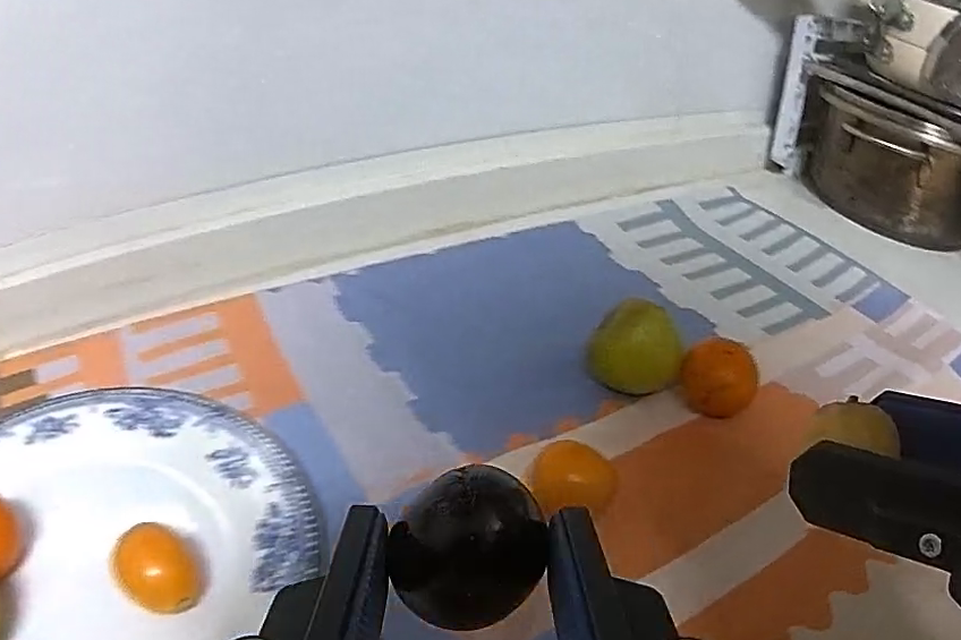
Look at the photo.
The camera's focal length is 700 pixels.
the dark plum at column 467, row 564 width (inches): 1
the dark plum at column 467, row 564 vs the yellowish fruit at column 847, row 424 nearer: dark plum
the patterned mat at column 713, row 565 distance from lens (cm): 26
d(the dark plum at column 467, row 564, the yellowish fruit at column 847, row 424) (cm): 10
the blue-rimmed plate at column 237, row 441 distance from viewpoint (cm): 30
